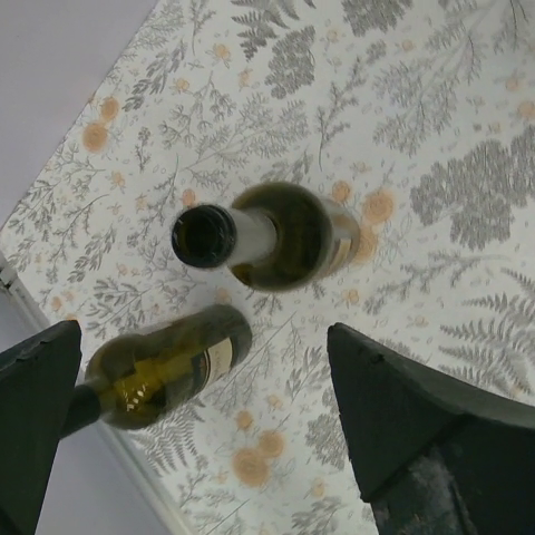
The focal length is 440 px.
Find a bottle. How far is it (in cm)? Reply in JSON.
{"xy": [283, 236], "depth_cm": 24.9}
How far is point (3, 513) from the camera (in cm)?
9.3
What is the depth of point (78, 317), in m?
0.599
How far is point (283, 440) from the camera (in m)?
0.481
